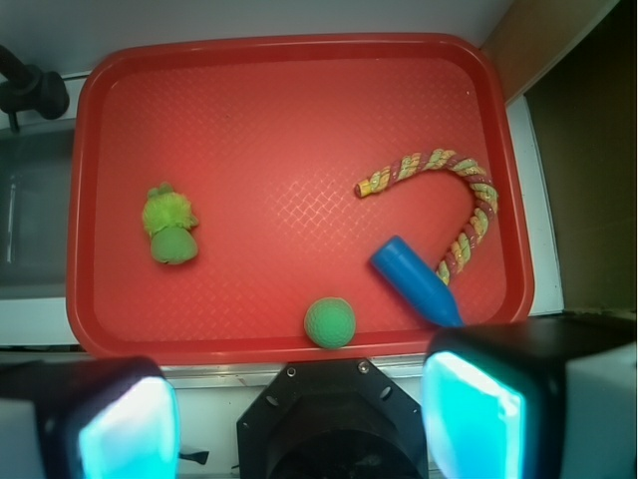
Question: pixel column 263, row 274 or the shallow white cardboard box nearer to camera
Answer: no shallow white cardboard box visible

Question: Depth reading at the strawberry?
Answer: not in view

Question: Give a pixel on a ball, and its distance along the optical axis in inches.
Answer: column 330, row 322, 9.9 inches

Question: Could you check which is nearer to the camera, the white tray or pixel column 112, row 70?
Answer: not in view

